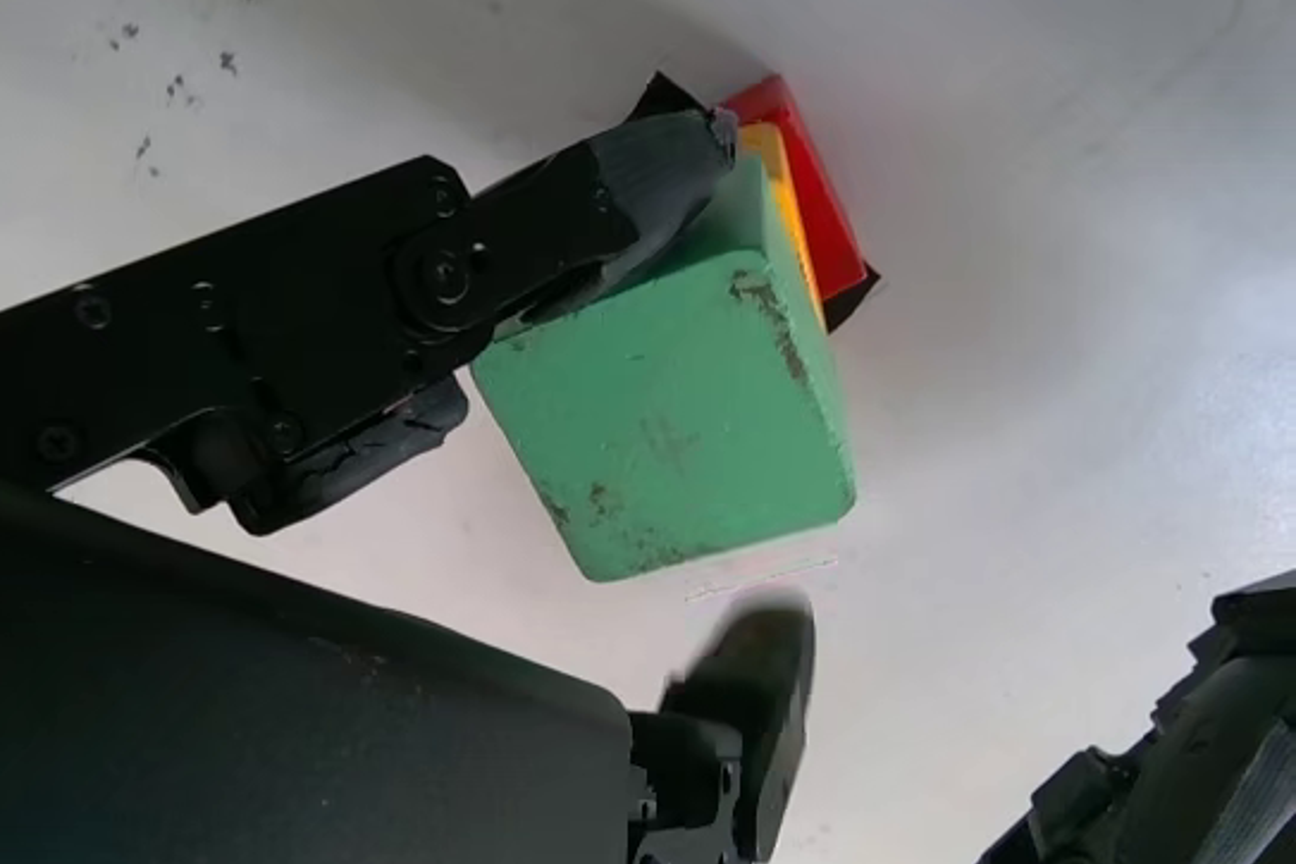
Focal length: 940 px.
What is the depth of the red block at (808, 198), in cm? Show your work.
Physical span ≈ 5.8 cm
Opposite edges: (752, 86), (853, 286)
Span in the image = √((853 - 752)² + (286 - 86)²) = 224 px
Depth = focal length × physical span / span in the image = 940 × 5.8 / 224 = 24.3 cm
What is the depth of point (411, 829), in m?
0.071
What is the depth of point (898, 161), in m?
0.257
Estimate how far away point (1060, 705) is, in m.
0.346
